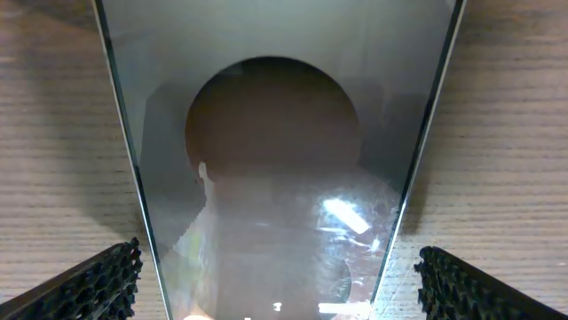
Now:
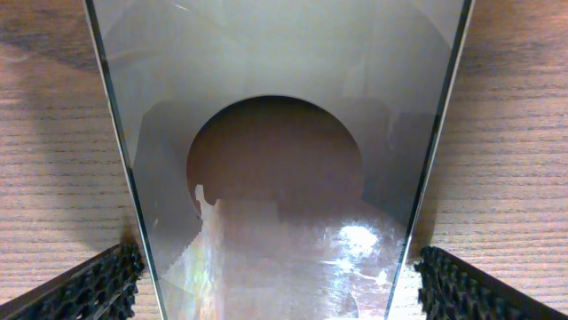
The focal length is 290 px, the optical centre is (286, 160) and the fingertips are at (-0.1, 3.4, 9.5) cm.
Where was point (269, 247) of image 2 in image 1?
[266, 214]
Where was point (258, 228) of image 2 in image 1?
[256, 194]
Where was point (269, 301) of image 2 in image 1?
[264, 267]
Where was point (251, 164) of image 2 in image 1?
[250, 130]
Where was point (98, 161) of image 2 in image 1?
[97, 124]
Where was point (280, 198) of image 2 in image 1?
[279, 164]
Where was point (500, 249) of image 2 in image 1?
[489, 221]
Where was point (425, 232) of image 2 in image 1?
[418, 203]
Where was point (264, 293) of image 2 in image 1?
[260, 260]
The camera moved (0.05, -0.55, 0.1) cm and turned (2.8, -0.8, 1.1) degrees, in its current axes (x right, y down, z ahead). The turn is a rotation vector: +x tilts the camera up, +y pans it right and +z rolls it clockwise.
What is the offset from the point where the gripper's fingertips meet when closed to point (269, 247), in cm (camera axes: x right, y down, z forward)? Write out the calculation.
In image 1: (266, 214)
Lens distortion: small
With the camera's turn undone = (266, 214) rotated by (-2.8, 0.8, -1.1) degrees = (271, 229)
Shift in y = 229 − 247 = -18 px
Pixels from centre = 229 − 160 = 69 px
Depth = (focal length × move down − pixels from centre × move ahead) ÷ shift = (290 × (-0.55) − 69 × 0.1) ÷ (-18) = (-159.5 − 6.9) ÷ (-18) = -166.4 ÷ (-18) = 9.2 cm
Right of the camera = (x − centre x) × depth ÷ focal length = (269 − 286) × 9.2 ÷ 290 = -0.5 cm
Down from the camera = (y − centre y) × depth ÷ focal length = (247 − 160) × 9.2 ÷ 290 = 2.8 cm
From the fingertips = (right, down, depth) − fingertips = (-0.5, 2.8, 9.2) − (-0.1, 3.4, 9.5) = (-0.4, -0.6, -0.3) cm
Between the fingers? yes
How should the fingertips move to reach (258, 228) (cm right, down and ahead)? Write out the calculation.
In image 1: (256, 194)
Lens distortion: small
With the camera's turn undone = (256, 194) rotated by (-2.8, 0.8, -1.1) degrees = (261, 209)
Shift in y = 209 − 228 = -19 px
Pixels from centre = 209 − 160 = 49 px
Depth = (focal length × move down − pixels from centre × move ahead) ÷ shift = (290 × (-0.55) − 49 × 0.1) ÷ (-19) = (-159.5 − 4.9) ÷ (-19) = -164.4 ÷ (-19) = 8.7 cm
Right of the camera = (x − centre x) × depth ÷ focal length = (258 − 286) × 8.7 ÷ 290 = -0.8 cm
Down from the camera = (y − centre y) × depth ÷ focal length = (228 − 160) × 8.7 ÷ 290 = 2.0 cm
From the fingertips = (right, down, depth) − fingertips = (-0.8, 2.0, 8.7) − (-0.1, 3.4, 9.5) = (-0.7, -1.4, -0.8) cm
Between the fingers? maybe
